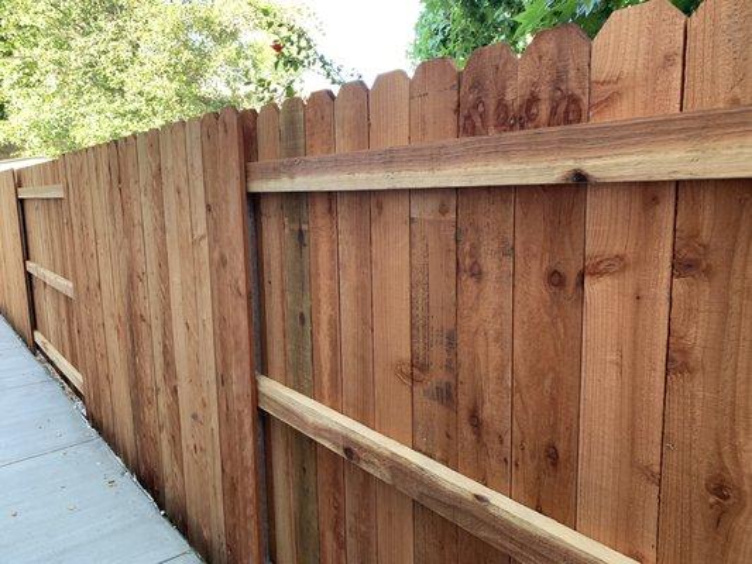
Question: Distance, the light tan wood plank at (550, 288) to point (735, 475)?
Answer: 0.45 metres.

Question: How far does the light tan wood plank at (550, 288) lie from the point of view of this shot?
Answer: 1.57 metres.

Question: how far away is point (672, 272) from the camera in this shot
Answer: 1.46 metres.

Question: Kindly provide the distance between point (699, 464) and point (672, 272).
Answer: 0.33 metres.

